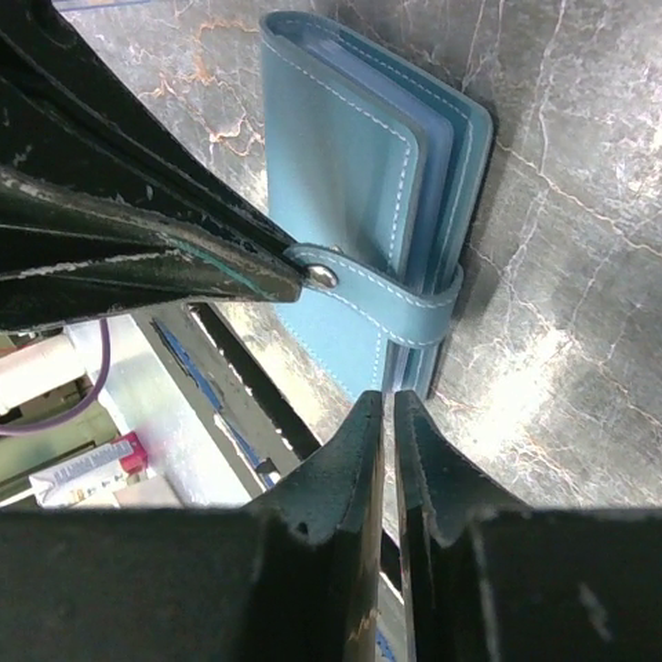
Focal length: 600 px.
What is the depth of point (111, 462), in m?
0.75
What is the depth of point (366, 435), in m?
0.11
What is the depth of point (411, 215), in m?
0.14
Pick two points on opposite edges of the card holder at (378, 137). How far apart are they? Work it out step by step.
Actual size ≈ 9.7 cm
Opposite edges: (375, 44), (387, 391)
Size in pixels = √((387 - 375)² + (391 - 44)²) = 347 px
